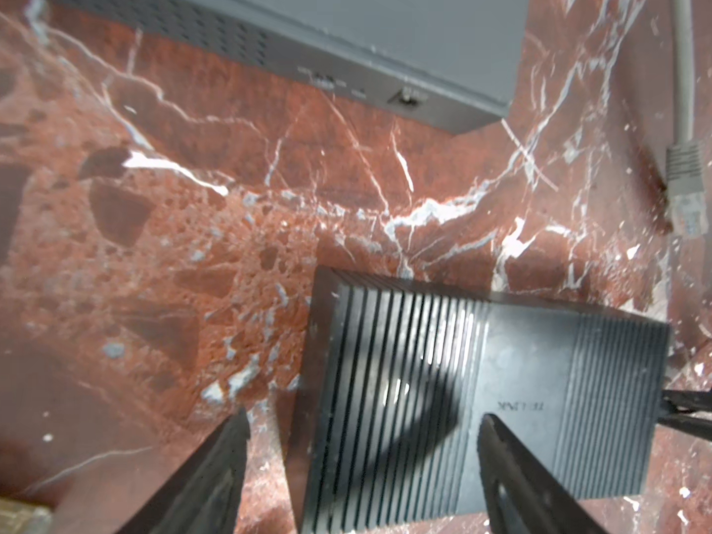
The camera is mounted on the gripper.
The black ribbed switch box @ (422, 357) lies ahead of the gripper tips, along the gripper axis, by 1.1 centimeters.
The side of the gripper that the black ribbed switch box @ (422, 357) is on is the right.
